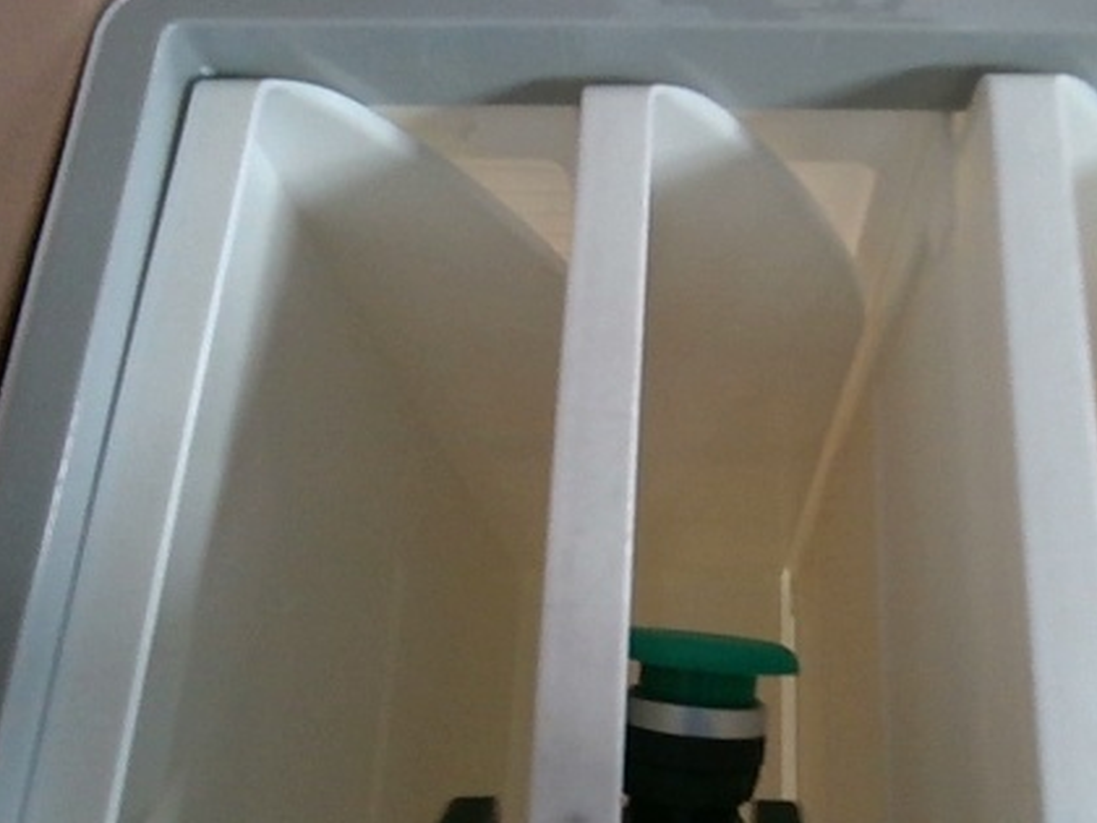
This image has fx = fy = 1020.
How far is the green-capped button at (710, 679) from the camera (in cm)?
19.6
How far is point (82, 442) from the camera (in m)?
0.143
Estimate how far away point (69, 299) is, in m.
0.147
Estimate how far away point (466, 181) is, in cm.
19.7
